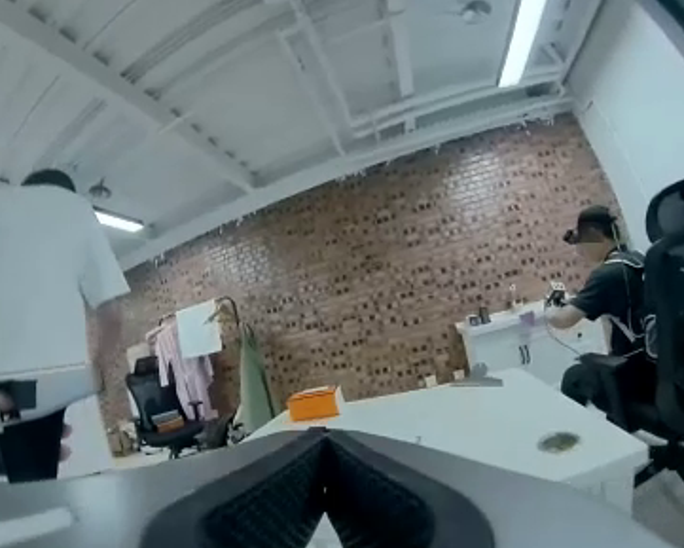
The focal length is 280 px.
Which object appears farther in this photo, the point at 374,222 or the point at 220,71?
the point at 374,222

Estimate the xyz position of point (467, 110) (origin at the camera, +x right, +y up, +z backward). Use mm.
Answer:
(1223, 1589, -2486)

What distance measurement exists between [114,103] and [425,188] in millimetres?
2518

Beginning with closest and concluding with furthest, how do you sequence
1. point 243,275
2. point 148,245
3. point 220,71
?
point 220,71
point 243,275
point 148,245

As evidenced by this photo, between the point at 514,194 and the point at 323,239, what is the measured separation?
1798 mm

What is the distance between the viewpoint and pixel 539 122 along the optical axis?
2.304 m

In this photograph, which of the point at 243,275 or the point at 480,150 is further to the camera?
the point at 243,275

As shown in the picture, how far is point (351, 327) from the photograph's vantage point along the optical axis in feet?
8.342

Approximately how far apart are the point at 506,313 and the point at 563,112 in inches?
82.19

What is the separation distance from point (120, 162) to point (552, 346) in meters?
3.709

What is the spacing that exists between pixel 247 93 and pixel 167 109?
2.065 ft

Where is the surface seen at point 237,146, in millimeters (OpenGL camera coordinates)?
(-993, 1235, -2545)

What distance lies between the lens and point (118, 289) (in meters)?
0.665

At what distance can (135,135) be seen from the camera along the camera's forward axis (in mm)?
1917

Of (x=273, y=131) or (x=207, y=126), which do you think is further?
(x=273, y=131)

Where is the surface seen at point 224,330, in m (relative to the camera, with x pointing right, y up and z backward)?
(-1.260, -0.606, -2.883)

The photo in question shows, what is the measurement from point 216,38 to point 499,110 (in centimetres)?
241.4

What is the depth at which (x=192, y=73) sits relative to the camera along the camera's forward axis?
161.7cm

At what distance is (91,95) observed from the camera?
140.5 centimetres

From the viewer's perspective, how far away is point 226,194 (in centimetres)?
310.5

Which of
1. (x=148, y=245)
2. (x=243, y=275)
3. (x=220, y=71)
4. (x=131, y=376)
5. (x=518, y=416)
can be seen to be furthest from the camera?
(x=148, y=245)

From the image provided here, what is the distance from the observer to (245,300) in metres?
2.868

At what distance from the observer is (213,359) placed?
2885 millimetres
